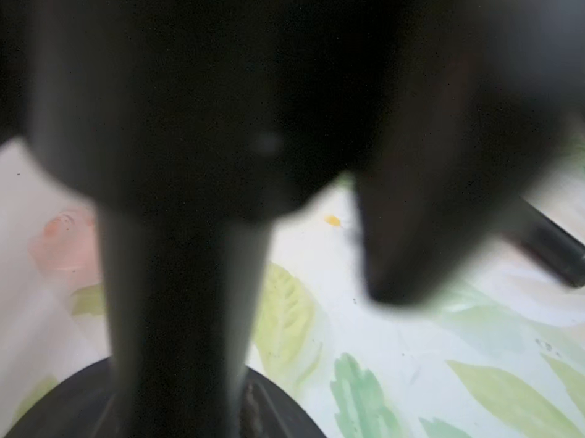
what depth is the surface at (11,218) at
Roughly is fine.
Approx. 18 centimeters.

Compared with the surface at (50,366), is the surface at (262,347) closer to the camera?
Nope.

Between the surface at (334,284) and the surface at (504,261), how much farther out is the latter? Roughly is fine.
Approx. 4 centimeters.

